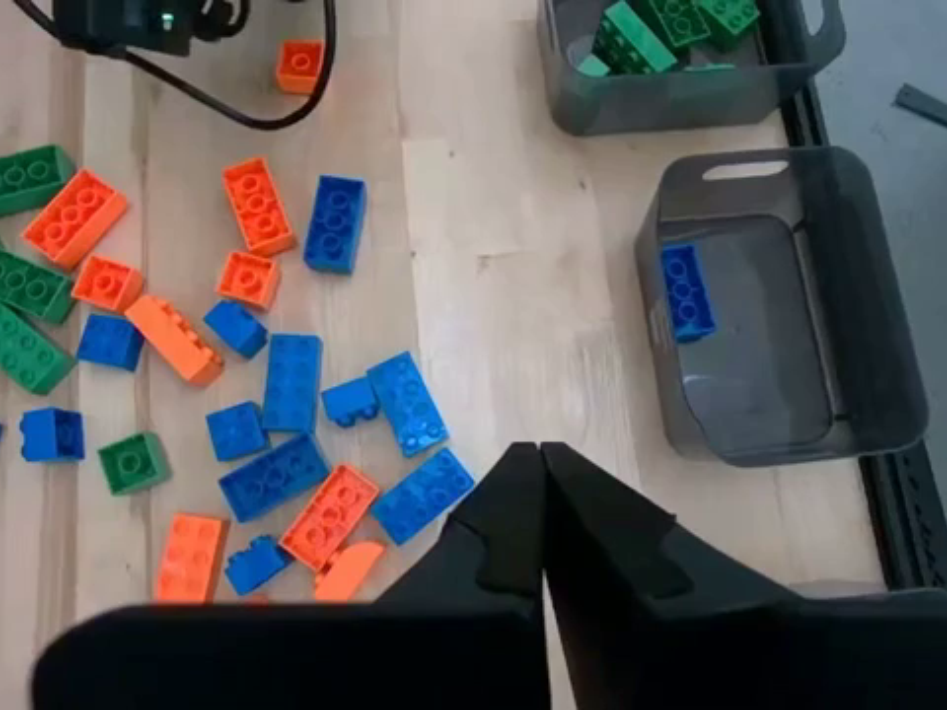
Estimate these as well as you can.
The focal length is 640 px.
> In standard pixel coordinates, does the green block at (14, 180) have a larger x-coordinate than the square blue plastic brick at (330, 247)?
no
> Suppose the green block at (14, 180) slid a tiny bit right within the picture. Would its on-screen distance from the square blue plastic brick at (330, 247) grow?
no
